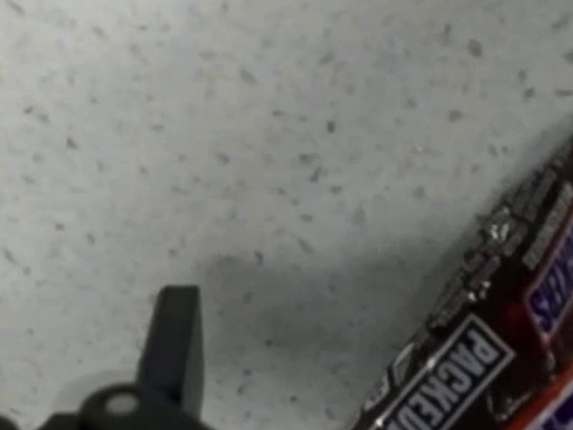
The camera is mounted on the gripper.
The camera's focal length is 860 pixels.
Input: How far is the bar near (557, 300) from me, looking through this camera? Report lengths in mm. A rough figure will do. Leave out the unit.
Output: 135
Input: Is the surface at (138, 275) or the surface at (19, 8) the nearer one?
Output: surface at (19, 8)
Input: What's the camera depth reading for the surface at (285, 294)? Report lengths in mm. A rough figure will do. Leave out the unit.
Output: 171
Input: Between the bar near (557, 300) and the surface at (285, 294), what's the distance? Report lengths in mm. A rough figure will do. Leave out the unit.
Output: 56
